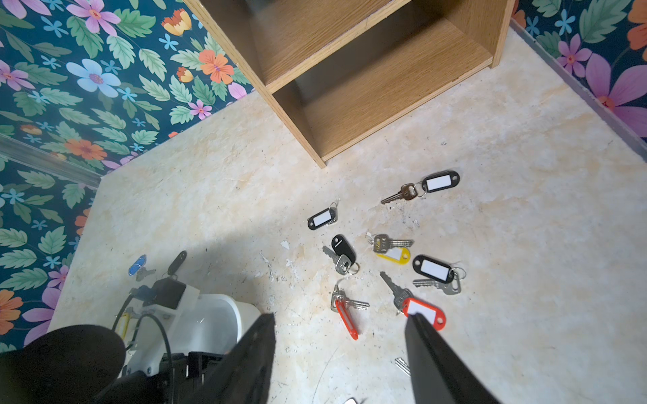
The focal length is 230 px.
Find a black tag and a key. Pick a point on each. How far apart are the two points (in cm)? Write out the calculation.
Black tag: at (342, 248), depth ≈ 33.1 cm
Key: at (407, 192), depth ≈ 32.7 cm
Difference in the image plane ≈ 12.1 cm
Depth difference = 33.1 − 32.7 = 0.4 cm
Straight-line distance = √(difference in the image plane² + depth difference²) = √(12.1² + 0.4²) = 12.1 cm
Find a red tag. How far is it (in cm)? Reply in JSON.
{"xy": [414, 306], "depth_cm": 27.0}
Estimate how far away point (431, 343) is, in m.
0.076
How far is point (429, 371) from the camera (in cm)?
7.1
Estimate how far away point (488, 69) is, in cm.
35.6
